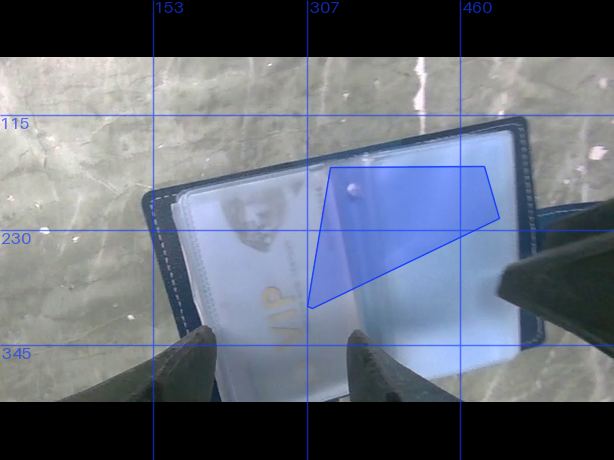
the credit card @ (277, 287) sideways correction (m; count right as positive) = -0.002
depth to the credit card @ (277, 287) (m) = 0.164
